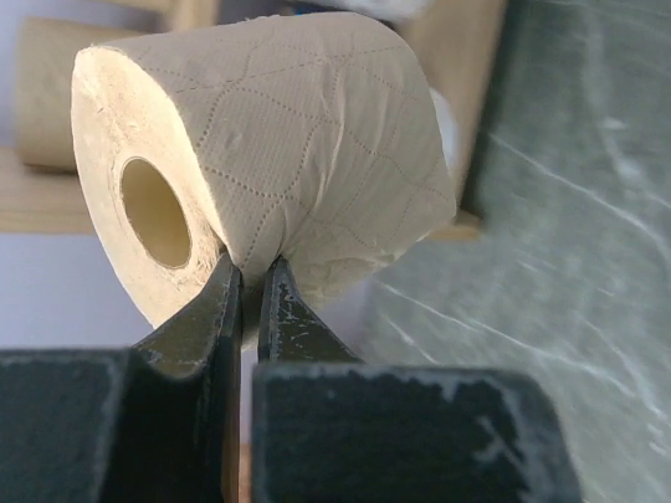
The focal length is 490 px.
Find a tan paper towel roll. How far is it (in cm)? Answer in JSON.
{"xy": [259, 139], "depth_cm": 14.0}
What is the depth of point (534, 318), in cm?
38.5
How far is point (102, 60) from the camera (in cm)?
14.9
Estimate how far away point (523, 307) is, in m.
0.396
